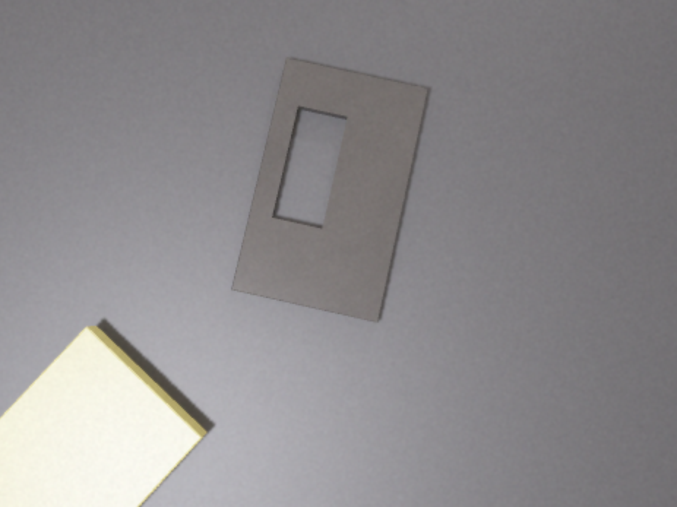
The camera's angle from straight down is 3°.
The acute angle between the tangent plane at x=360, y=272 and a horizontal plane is 0°.
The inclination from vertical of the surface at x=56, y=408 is 90°.
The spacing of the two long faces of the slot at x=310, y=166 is 0.028 metres.
